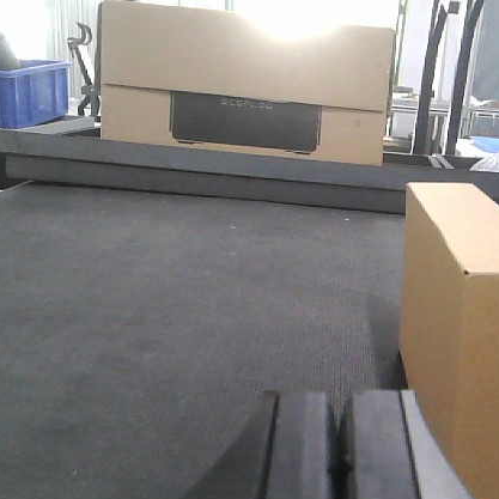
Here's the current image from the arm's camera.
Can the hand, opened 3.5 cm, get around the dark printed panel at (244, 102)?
no

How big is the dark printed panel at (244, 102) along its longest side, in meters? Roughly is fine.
I'd put the dark printed panel at (244, 102) at 0.25 m.

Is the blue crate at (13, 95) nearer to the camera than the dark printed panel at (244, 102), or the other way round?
Should be the dark printed panel.

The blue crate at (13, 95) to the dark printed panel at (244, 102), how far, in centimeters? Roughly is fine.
Roughly 92 cm.

